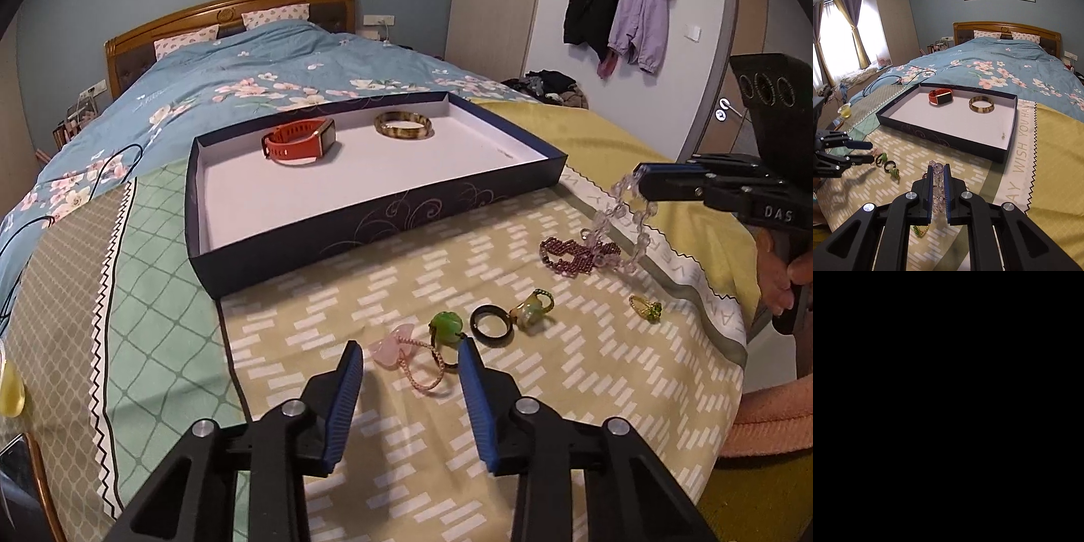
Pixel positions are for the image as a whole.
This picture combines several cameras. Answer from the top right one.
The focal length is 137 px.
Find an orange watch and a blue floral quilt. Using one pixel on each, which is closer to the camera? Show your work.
Orange watch: at (941, 96), depth ≈ 33.4 cm
Blue floral quilt: at (992, 66), depth ≈ 70.9 cm
Compare the depths: 33.4 < 70.9
Answer: orange watch
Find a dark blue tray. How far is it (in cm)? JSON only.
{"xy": [949, 137], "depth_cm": 21.8}
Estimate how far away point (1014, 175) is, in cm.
17.4
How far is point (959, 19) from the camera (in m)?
1.730
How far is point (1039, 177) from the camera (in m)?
0.160
